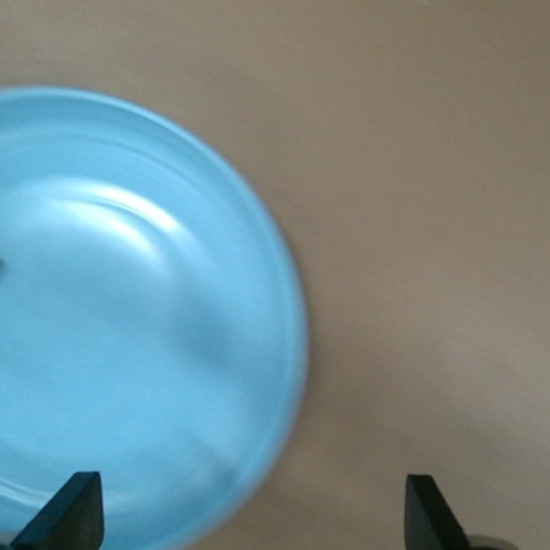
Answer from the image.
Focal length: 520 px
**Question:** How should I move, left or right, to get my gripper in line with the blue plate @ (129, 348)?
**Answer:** left

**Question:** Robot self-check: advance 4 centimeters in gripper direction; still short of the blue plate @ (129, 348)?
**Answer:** yes

